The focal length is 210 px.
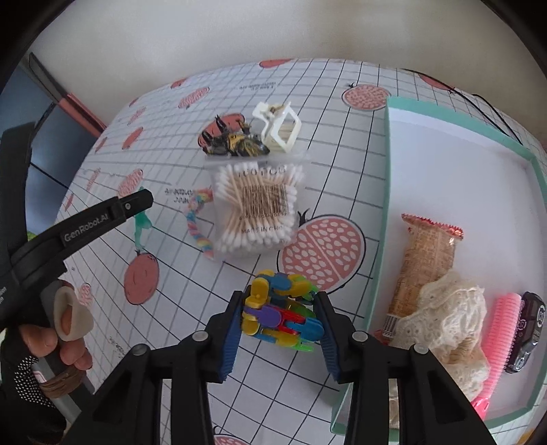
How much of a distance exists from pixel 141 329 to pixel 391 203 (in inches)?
10.84

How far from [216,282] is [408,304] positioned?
14.7 cm

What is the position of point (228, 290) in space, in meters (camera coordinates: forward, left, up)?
(0.168, 0.041, -0.040)

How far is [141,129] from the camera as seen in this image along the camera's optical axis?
0.351 m

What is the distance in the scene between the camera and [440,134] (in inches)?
6.05

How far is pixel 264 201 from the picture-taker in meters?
0.150

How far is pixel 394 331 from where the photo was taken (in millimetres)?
99

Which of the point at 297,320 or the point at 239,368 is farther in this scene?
the point at 239,368

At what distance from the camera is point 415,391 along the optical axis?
0.146 feet

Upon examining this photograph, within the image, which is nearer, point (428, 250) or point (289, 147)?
point (428, 250)

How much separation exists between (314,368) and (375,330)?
5.1cm

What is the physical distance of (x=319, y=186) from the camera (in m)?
0.176

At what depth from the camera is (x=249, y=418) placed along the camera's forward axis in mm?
126

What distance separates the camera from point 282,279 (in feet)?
0.357

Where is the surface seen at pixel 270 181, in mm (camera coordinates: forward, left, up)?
(155, 5, 45)

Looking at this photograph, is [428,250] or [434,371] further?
[428,250]

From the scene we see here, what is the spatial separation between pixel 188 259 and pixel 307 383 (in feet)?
0.495

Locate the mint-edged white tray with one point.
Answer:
(383, 205)
